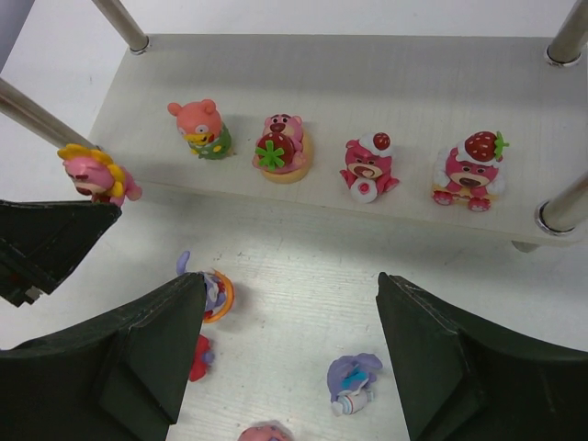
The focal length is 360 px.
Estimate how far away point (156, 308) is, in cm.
9.9
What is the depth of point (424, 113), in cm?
33.9
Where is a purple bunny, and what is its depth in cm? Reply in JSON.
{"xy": [350, 374], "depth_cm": 29.4}
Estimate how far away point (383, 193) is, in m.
0.320
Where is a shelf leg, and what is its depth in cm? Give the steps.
Position in the image: (16, 106)
Edges: (35, 132), (48, 113)
Span in pixels = sqrt((48 - 35)^2 + (132 - 113)^2) = 23 px
Actual span ≈ 2.2 cm
Distance from the camera = focal length * actual span / span in pixels = 360 * 2.2 / 23 = 34.4 cm
